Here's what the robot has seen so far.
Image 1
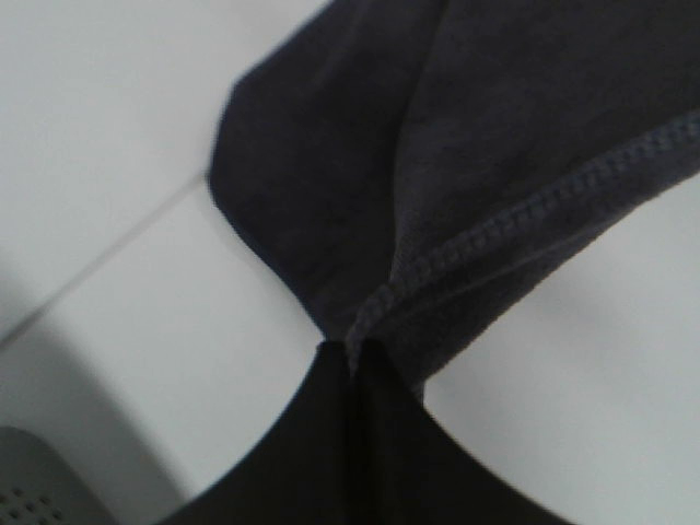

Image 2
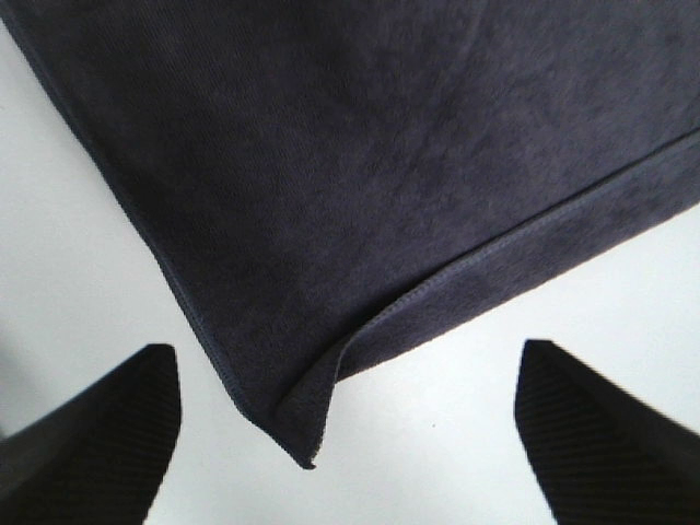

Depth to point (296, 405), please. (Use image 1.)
8.9 centimeters
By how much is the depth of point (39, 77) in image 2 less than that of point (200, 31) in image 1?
14.6 centimeters
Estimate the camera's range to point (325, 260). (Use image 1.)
30.3 centimeters
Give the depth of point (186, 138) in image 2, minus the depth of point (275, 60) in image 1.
-10.6 centimeters
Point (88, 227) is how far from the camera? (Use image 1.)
33.8 centimeters
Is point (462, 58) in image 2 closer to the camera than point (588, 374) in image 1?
Yep
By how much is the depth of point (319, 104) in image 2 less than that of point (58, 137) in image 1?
13.1 centimeters
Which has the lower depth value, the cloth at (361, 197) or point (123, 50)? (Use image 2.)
Point (123, 50)
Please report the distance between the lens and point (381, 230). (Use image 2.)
24.2 centimeters
